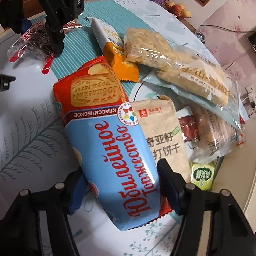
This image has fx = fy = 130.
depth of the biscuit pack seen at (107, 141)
About 95mm.

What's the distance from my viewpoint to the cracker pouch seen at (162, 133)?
About 142mm.

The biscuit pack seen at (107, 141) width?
Probably around 55mm.

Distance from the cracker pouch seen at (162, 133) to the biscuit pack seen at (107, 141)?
About 73mm.

